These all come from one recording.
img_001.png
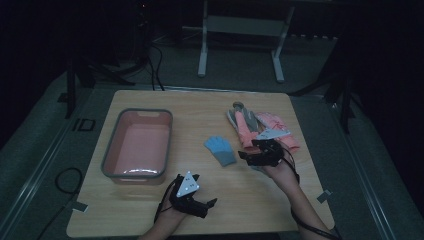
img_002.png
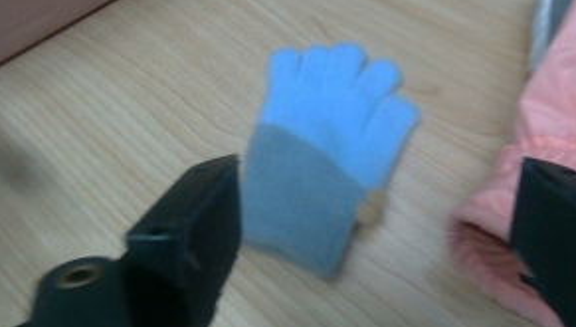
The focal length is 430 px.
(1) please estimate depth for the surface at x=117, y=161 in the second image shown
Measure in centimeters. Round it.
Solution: 24cm
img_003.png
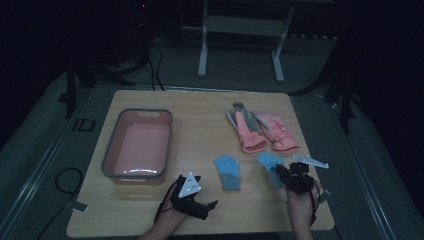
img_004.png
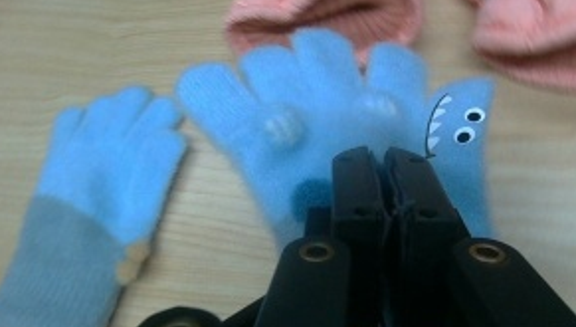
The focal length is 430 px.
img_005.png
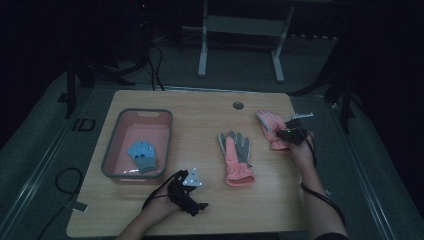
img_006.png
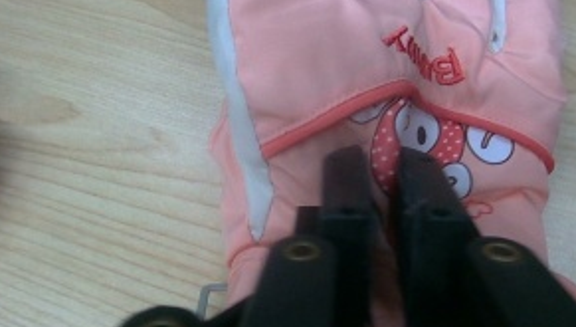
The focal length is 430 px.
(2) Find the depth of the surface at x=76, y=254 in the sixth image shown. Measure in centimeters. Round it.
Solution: 14cm
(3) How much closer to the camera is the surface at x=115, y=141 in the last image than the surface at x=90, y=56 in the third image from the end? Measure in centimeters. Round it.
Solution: 14cm
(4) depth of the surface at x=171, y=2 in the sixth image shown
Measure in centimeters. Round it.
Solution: 17cm
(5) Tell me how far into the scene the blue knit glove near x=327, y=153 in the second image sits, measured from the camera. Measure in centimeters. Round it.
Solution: 21cm
